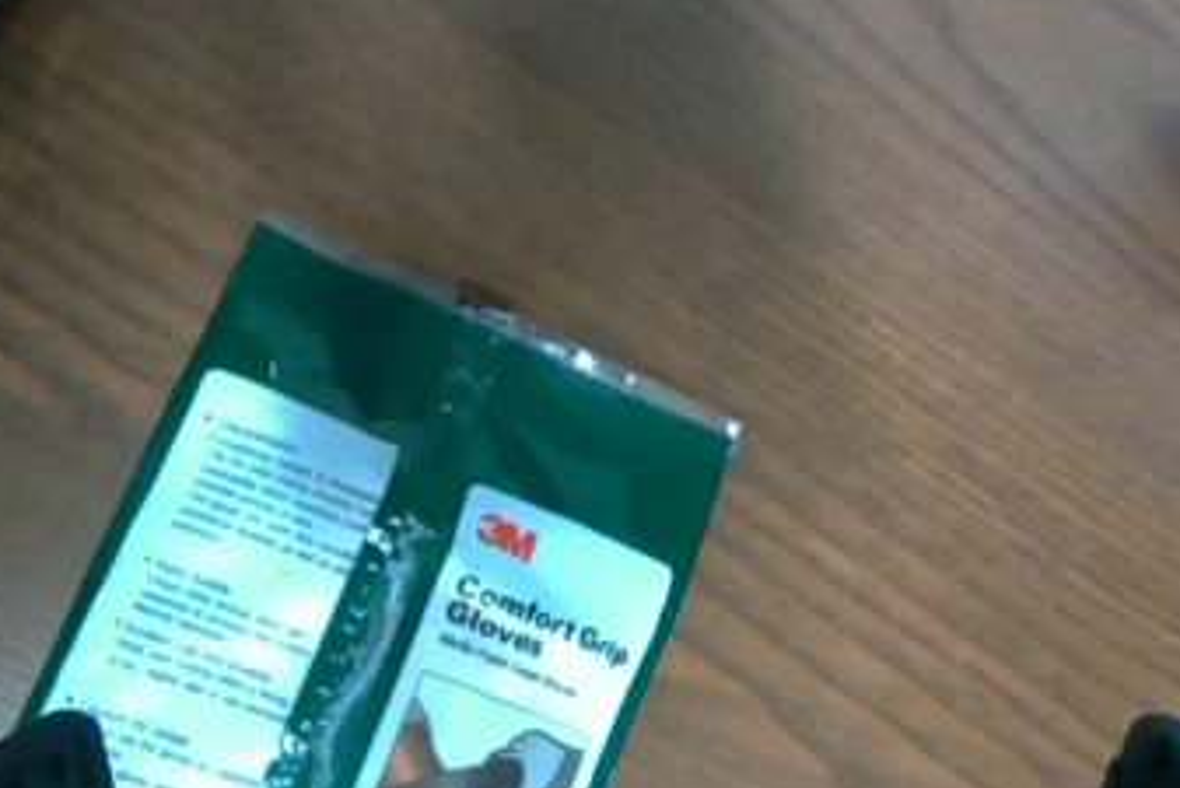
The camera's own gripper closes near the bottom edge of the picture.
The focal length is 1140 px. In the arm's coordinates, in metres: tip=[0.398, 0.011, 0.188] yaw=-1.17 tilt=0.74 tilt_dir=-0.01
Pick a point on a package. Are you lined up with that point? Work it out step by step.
Package: pixel (386, 590)
Going straight down, the gripper lands at: (325, 672)
Offset right in the picture: about 0.013 m
Offset up in the picture: about 0.018 m
Picture right, in the arm's axes = (cos(yaw), sin(yaw)) = (cos(-1.17), sin(-1.17)) = (0.390, -0.921)
Picture up, in the arm's axes = (-sin(yaw), cos(yaw)) = (0.921, 0.390)
Move = offset right * picture right + offset up * picture up = 0.013 * (0.390, -0.921) + 0.018 * (0.921, 0.390) = (0.022, -0.005) m
Goal = tip + move = (0.398, 0.011) + (0.022, -0.005) = (0.420, 0.006) m
Distance to move = sqrt(0.022^2 + (-0.005)^2) = 0.023 m
Lined up (within 0.02 m)? 0.023 >= 0.02, so no
